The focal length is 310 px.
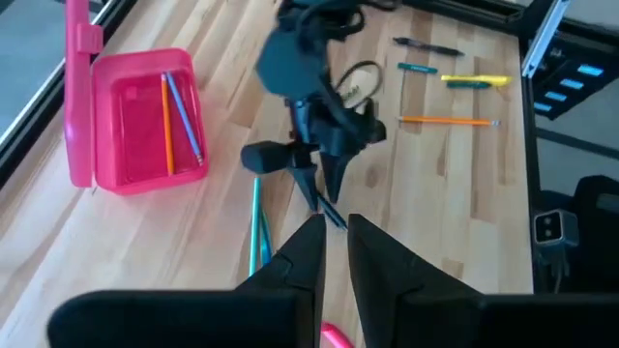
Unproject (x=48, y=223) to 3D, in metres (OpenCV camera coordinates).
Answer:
(-0.332, 0.060, 0.392)

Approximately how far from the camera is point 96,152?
42.8 centimetres

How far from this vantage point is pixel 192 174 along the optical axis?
0.417 metres

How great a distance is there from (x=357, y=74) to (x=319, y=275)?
524mm

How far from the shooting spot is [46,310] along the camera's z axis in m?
0.355

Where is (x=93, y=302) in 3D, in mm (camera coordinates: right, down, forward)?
(-25, 14, 35)

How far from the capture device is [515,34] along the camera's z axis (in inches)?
25.27

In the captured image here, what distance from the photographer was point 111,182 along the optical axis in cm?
42.1

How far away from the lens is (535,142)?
1.772 ft

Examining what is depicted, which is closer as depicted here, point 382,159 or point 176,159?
point 176,159

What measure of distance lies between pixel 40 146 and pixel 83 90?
195 millimetres

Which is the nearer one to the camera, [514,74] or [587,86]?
[514,74]

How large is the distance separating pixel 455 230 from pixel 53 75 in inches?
25.03

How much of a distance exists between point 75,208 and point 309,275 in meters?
0.457

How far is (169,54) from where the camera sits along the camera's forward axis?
0.474 meters

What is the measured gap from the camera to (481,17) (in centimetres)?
63.4

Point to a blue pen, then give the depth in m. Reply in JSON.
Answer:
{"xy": [185, 118], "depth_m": 0.472}

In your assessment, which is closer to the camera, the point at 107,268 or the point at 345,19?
the point at 345,19
